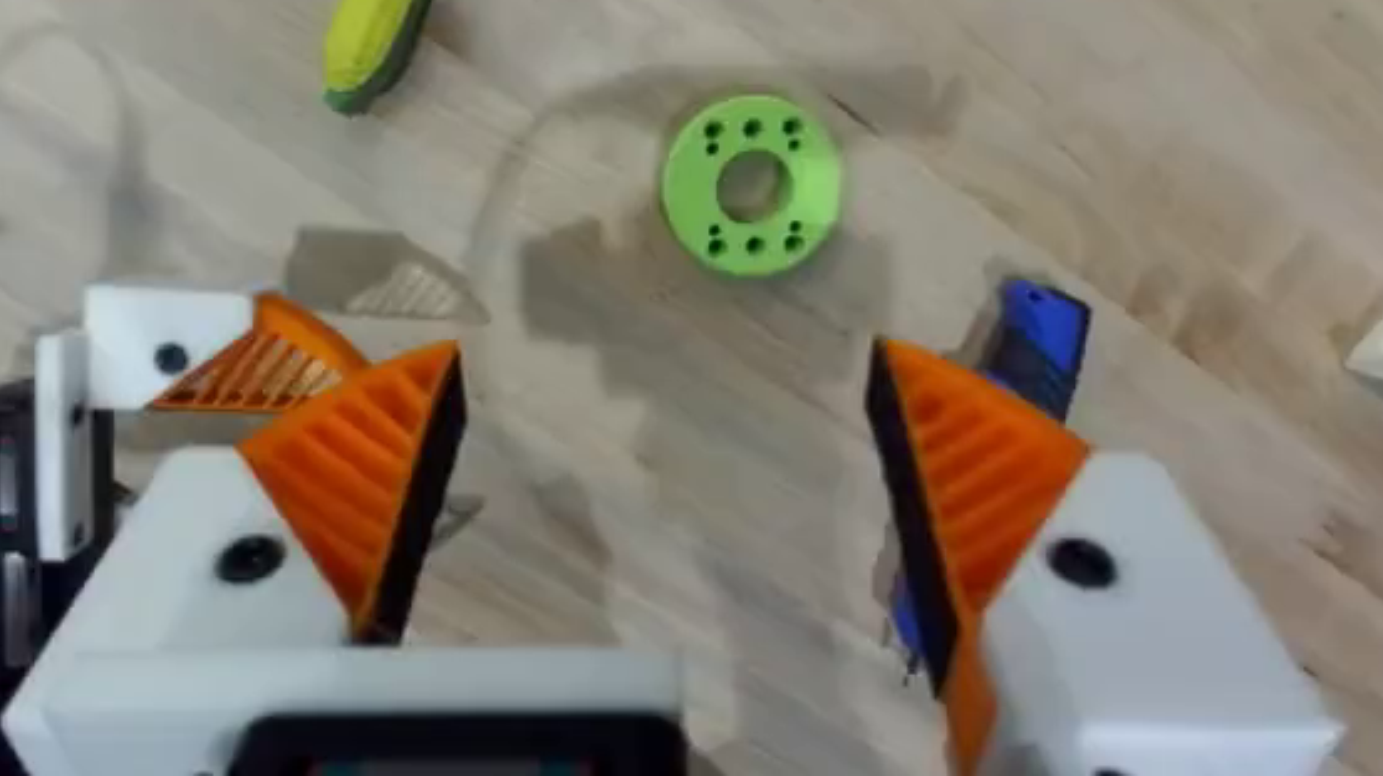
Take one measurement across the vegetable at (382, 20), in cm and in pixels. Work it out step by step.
True span ≈ 3.9 cm
Edges: (336, 3), (420, 34)
Span in the image = √((420 - 336)² + (34 - 3)²) = 90 px
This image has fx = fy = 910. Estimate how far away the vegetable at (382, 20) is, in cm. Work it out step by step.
Distance = focal length · true span / span in the image = 910 · 3.9 / 90 = 39.4 cm
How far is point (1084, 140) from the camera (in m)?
0.461
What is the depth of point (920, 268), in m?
0.472
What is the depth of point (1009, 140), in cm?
46.0
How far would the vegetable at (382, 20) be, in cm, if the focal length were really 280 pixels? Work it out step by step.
Distance = focal length · true span / span in the image = 280 · 3.9 / 90 = 12.1 cm
